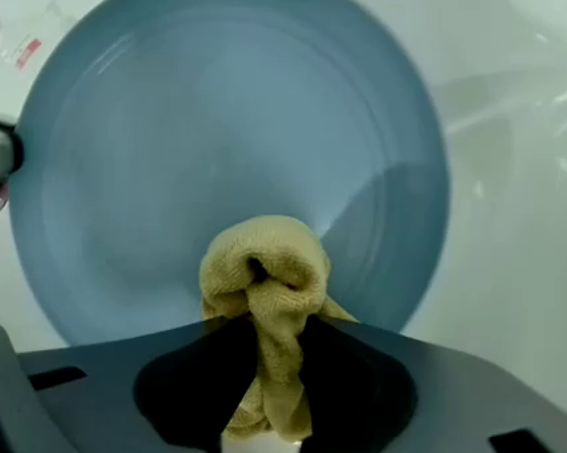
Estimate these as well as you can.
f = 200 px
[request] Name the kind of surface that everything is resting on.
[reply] A glossy white surface
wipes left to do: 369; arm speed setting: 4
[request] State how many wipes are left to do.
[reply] There are 369 wipes left to do.
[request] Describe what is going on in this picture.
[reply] A gripper with black fingers is holding a bunched yellow cloth against a round blue-grey plate. The plate is on a glossy white surface, and part of a dark and grey object shows at the left edge.
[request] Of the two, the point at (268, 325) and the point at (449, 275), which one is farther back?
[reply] the point at (449, 275)
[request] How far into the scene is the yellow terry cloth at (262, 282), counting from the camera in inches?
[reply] 3.6 inches
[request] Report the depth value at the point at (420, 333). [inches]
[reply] 4.4 inches
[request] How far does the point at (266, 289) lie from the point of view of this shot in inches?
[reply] 3.5 inches
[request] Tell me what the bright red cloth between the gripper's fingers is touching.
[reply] The cloth between the fingers is yellow, not red, and it is touching a blue-grey plate.
